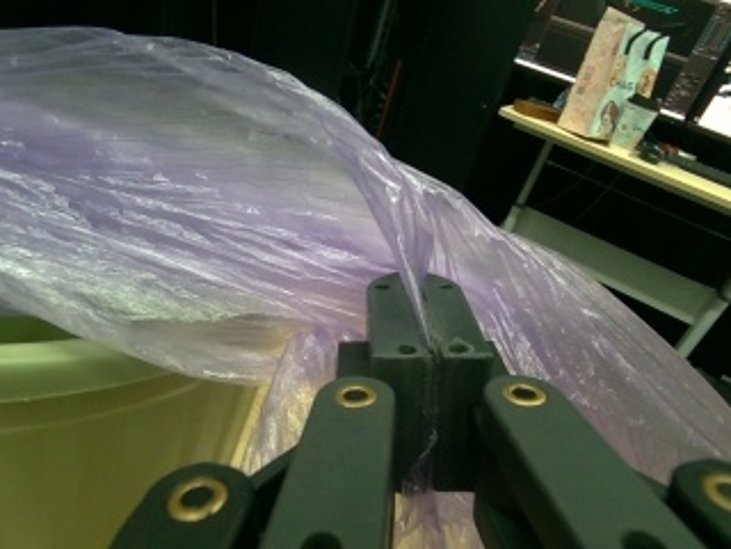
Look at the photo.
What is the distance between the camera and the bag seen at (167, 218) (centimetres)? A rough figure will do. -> 16 cm.
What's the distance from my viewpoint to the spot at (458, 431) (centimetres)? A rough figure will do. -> 8 cm.
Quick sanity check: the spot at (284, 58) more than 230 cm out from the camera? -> Nope.
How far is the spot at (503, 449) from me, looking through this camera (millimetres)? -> 63 mm.
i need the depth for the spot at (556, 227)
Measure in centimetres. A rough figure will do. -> 185 cm.
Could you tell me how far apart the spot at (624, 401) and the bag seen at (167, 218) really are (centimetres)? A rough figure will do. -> 15 cm.
